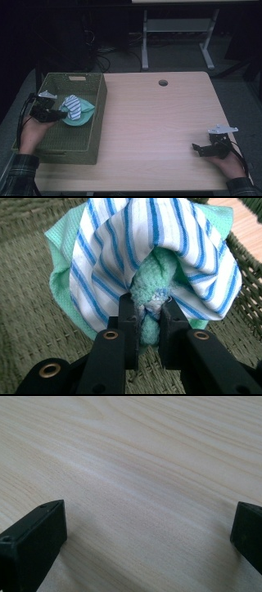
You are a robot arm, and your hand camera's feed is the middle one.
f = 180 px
Is the distance from the camera to the surface at <60, 347> smaller than the distance from the camera to the blue-striped white cloth at <142, 231>?

no

the surface at <19, 316> or the surface at <237, 218> nearer to camera
Reply in plain English.

The nearer one is the surface at <19, 316>.

I'd like the distance from the camera to the surface at <126, 215>. No need to be exact. Reply in plain English.

The camera is 3 inches from the surface at <126, 215>.

depth from camera for the surface at <133, 225>
No need to be exact. Reply in plain English.

I'd say 3 inches.

